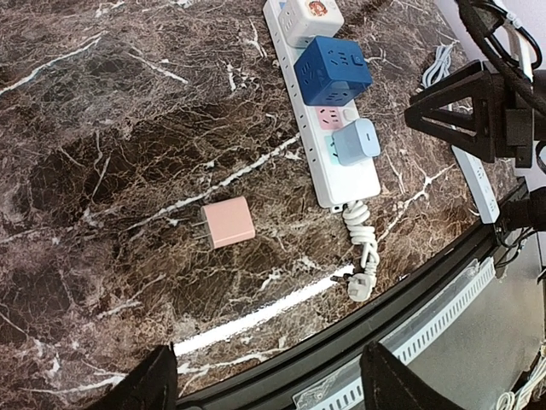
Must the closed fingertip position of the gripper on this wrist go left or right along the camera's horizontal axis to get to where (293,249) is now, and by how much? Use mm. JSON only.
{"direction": "right", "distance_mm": 27}

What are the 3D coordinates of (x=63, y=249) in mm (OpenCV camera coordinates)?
(-198, 43, 237)

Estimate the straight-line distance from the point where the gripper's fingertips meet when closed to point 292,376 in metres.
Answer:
0.247

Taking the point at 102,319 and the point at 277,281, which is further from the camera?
the point at 277,281

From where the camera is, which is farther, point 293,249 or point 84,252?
point 293,249

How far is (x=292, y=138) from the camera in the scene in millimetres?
341

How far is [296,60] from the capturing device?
326 millimetres

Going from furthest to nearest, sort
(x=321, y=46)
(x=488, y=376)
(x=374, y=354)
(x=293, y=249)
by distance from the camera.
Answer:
(x=488, y=376) > (x=293, y=249) > (x=321, y=46) > (x=374, y=354)

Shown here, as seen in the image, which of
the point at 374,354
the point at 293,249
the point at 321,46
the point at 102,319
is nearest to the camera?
the point at 374,354

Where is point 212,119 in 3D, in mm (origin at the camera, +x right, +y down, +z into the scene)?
(-59, -96, 311)

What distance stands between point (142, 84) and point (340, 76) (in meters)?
0.215

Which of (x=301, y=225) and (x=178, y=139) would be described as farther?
(x=301, y=225)

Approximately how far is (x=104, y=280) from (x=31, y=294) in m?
0.084

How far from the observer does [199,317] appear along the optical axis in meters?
0.273

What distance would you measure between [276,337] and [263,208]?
14.2 centimetres

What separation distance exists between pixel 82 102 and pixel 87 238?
0.481 feet

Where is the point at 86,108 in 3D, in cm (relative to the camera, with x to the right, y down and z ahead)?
(-19.3, -10.5, 26.3)

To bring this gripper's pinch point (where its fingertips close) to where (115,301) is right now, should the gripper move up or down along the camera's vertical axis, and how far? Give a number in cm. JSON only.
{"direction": "down", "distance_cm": 3.8}

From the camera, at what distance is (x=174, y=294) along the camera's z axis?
0.269m

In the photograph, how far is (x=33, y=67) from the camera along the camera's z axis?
243 millimetres

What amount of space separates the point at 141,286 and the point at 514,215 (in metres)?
0.698

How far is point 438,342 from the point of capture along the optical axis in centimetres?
37.6

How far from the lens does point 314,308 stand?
317mm

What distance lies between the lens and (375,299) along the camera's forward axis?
348 millimetres

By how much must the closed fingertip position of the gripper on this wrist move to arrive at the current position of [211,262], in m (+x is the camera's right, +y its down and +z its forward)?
(-0.057, 0.003, 0.195)

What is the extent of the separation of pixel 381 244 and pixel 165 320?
0.278 metres

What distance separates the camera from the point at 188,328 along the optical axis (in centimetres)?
26.8
